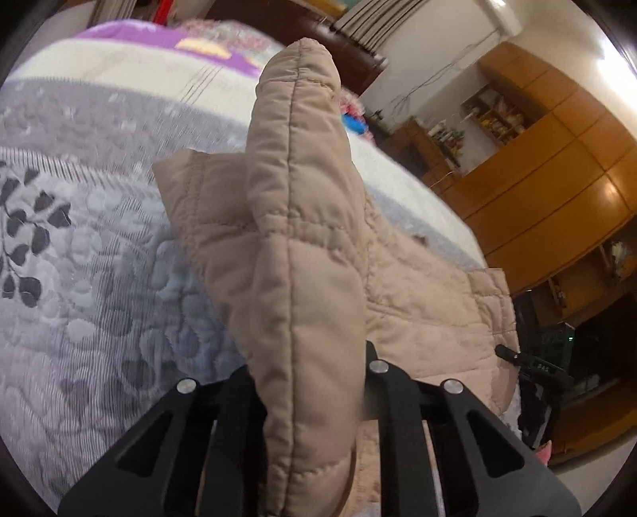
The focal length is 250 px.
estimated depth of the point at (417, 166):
2.21 m
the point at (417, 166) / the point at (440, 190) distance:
0.43 m
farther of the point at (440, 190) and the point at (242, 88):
The point at (440, 190)
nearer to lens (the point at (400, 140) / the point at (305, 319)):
The point at (305, 319)
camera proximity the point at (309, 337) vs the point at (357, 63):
The point at (309, 337)
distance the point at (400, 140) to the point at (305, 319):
2.92 m
